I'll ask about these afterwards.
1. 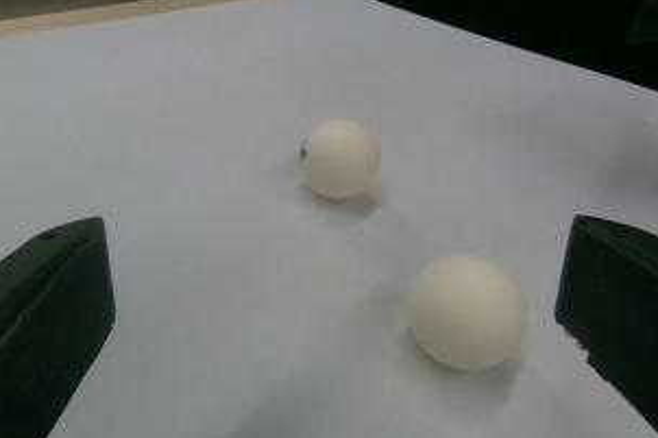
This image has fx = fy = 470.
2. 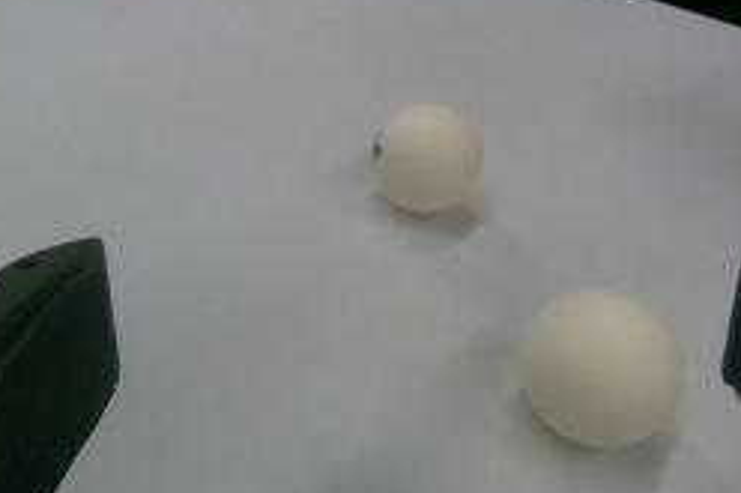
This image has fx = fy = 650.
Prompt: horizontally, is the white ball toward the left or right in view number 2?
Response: right

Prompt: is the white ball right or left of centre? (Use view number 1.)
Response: right

